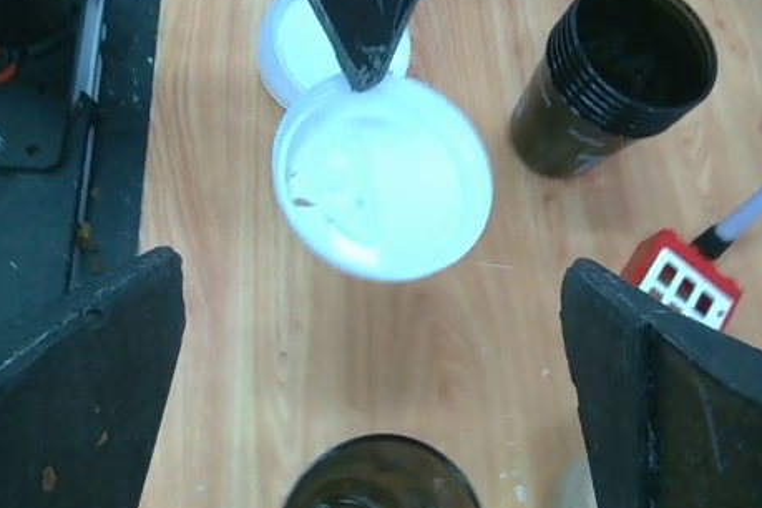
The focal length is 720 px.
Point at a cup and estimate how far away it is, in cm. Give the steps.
Location: (628, 67)
Endpoints: (514, 148), (689, 7)
Size in the image = √((689 − 514)² + (148 − 7)²) = 225 px
True size ≈ 13.4 cm
Distance = focal length × true size ÷ size in the image = 720 × 13.4 ÷ 225 = 42.9 cm
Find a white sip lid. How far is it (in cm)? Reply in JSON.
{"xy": [296, 55], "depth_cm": 42.2}
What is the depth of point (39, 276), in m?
0.377
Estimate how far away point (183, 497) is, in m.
0.353
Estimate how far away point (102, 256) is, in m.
0.405
